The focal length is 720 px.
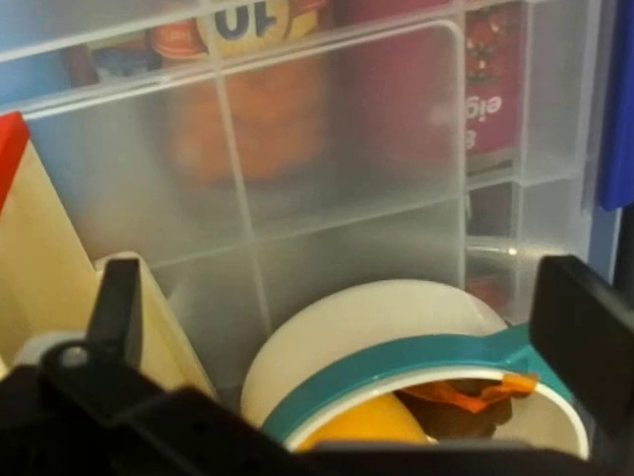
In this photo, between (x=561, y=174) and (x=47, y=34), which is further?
(x=561, y=174)

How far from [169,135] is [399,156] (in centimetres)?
8.6

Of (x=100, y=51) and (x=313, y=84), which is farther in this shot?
(x=313, y=84)

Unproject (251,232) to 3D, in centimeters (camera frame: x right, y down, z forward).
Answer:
(-2.6, -0.2, 28.0)

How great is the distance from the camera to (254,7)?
0.230 meters

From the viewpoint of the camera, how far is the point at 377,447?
0.102 meters

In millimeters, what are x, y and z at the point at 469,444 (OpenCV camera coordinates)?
(21, 29, 106)

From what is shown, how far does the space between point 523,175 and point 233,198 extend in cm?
11.3

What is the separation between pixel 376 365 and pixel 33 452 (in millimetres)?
163

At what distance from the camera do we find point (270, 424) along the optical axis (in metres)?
0.269

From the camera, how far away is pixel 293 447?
0.257m

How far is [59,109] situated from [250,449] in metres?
0.178

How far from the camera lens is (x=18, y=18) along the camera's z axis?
0.212m

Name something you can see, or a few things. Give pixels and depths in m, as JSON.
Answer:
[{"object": "cream bowl", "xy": [380, 309], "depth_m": 0.283}, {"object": "rounded orange plushie", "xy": [359, 423], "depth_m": 0.281}]

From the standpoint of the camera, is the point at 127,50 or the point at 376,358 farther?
the point at 376,358

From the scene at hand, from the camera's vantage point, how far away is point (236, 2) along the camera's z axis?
0.227 meters

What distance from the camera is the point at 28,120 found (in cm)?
23.3

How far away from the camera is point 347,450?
0.100 metres
